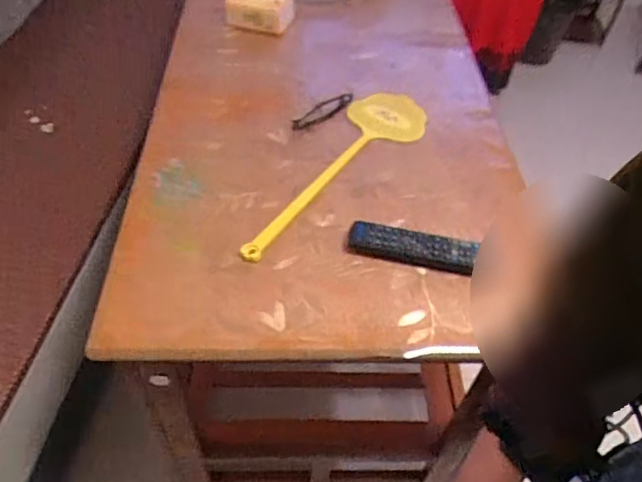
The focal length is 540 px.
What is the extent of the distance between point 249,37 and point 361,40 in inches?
9.63

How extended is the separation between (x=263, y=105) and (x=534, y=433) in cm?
77.0

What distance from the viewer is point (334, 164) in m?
0.877

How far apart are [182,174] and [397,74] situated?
490 millimetres

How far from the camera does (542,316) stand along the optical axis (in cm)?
43.8

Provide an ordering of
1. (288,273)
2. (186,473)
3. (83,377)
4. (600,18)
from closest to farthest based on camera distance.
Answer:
1. (288,273)
2. (83,377)
3. (186,473)
4. (600,18)

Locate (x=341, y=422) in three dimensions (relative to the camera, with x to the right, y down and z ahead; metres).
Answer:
(0.039, 0.353, 1.057)

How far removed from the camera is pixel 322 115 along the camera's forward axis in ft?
3.205

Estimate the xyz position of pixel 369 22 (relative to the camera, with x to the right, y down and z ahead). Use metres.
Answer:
(0.110, -0.497, 1.239)

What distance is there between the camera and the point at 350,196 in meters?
0.847

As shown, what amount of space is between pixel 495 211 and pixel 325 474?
25.15 inches

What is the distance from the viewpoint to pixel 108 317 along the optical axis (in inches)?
26.57

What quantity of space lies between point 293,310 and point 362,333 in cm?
9.4

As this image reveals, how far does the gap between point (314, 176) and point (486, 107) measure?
15.53 inches

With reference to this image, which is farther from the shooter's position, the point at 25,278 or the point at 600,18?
the point at 600,18

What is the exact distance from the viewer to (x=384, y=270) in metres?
0.754

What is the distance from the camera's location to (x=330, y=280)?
29.23 inches

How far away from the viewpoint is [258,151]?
0.894 metres

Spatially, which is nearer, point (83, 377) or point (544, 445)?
point (544, 445)

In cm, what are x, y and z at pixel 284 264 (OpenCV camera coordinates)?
(-5.1, 3.2, 75.6)

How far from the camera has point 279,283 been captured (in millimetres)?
736

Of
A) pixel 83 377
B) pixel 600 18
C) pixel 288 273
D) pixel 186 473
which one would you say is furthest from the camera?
pixel 600 18

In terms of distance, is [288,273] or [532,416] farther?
[288,273]
